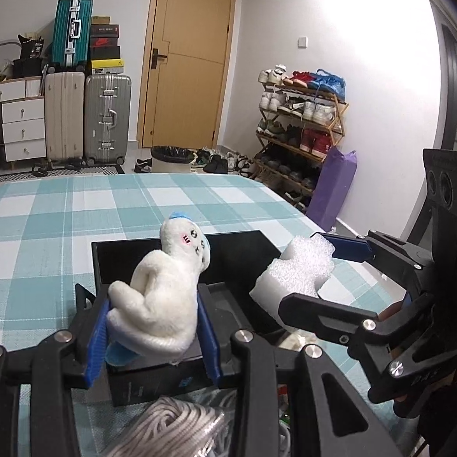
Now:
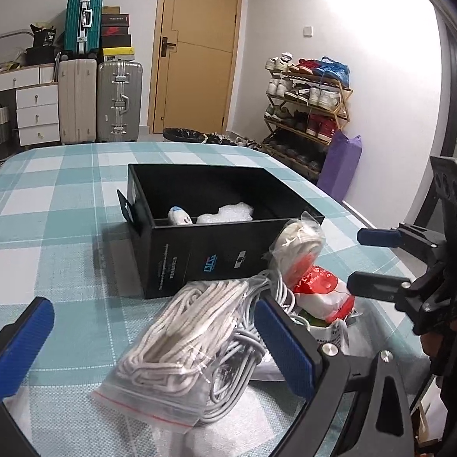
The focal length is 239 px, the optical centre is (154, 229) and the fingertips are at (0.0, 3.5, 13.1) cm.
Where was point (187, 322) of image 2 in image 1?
out of view
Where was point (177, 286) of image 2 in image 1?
[149, 398]
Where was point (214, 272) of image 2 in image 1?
[192, 385]
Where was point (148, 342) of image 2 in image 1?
out of view
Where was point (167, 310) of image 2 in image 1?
[134, 431]
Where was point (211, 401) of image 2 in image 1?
out of view
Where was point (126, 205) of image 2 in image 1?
[87, 300]
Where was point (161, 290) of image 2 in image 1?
[131, 402]
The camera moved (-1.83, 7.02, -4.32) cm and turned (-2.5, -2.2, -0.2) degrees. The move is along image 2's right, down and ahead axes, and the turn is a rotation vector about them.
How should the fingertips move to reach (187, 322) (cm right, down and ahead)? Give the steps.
Match in image 1: out of view, so can't triangulate
Depth ≈ 13.7 cm
Right of the camera ≈ 2.0 cm
Down from the camera ≈ 5.7 cm
From the fingertips = (right, down, depth) − fingertips = (2.0, 5.7, 13.7) − (0.0, 3.5, 13.1) = (2.0, 2.2, 0.6) cm
Between the fingers? no
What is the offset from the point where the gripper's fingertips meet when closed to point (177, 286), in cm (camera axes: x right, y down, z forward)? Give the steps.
Match in image 1: (149, 398)
Lens distortion: too large to triangulate
Depth ≈ 19.3 cm
Right of the camera = (x − centre x) × depth ÷ focal length = (177 − 154) × 19.3 ÷ 239 = 1.9 cm
Down from the camera = (y − centre y) × depth ÷ focal length = (286 − 229) × 19.3 ÷ 239 = 4.6 cm
From the fingertips = (right, down, depth) − fingertips = (1.9, 4.6, 19.3) − (0.0, 3.5, 13.1) = (1.9, 1.1, 6.2) cm
Between the fingers? no
